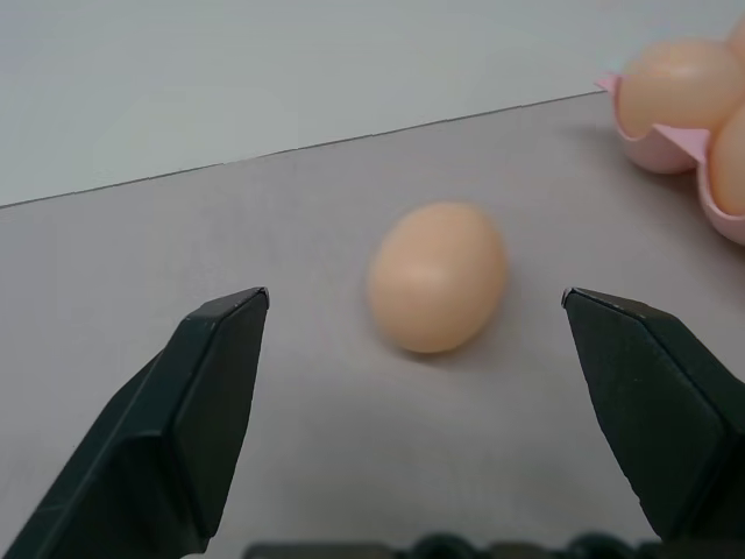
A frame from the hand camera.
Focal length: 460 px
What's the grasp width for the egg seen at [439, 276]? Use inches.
1.7 inches wide.
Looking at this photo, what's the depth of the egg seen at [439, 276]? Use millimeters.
About 129 millimeters.
